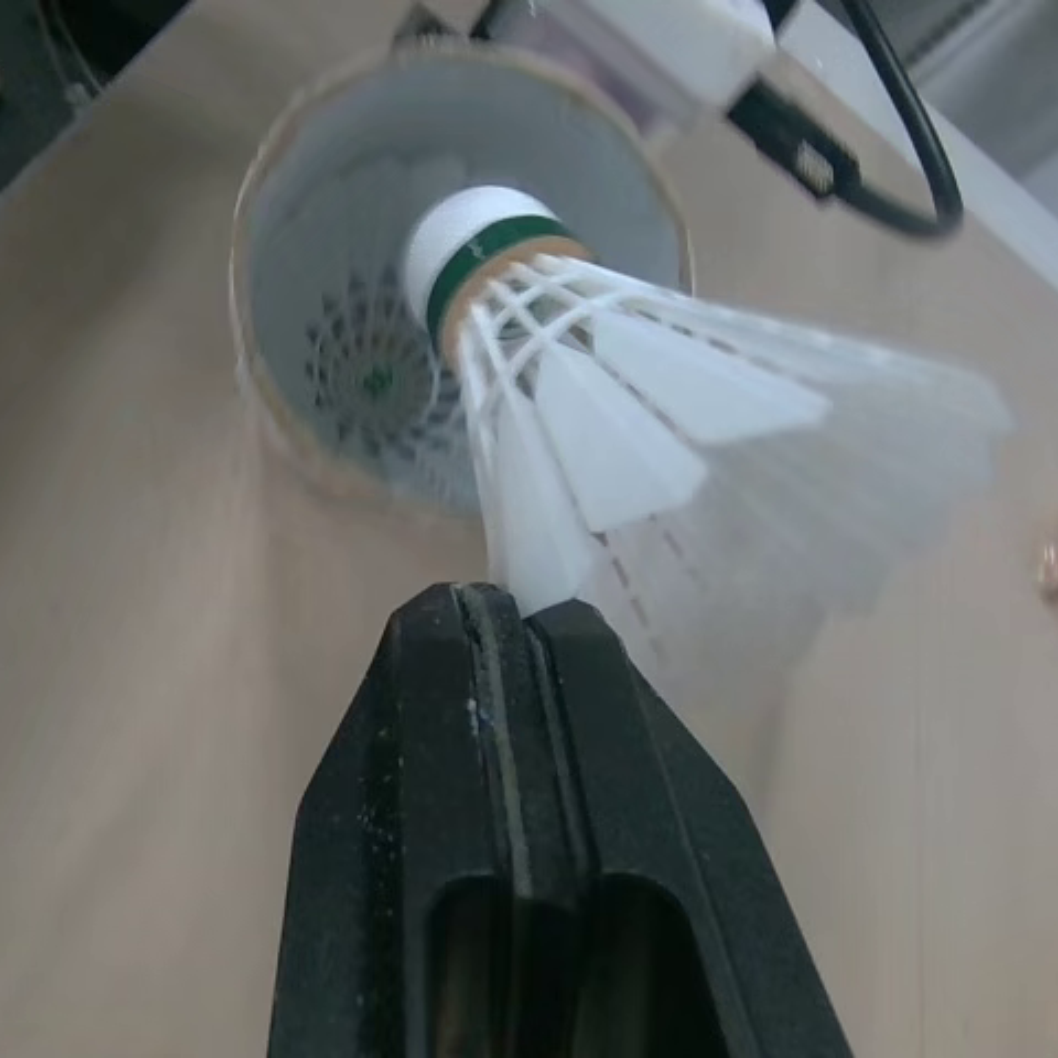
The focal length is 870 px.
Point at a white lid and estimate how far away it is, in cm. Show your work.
Location: (446, 230)
Endpoints: (404, 284), (522, 192)
Size in pixels = sqrt((522 - 404)^2 + (284 - 192)^2) = 150 px
True size ≈ 2.3 cm
Distance from the camera = focal length * true size / size in pixels = 870 * 2.3 / 150 = 13.3 cm
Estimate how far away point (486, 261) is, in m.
0.12
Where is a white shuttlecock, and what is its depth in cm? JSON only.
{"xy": [602, 428], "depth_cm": 9.6}
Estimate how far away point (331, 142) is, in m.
0.13
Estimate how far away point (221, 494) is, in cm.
23.6
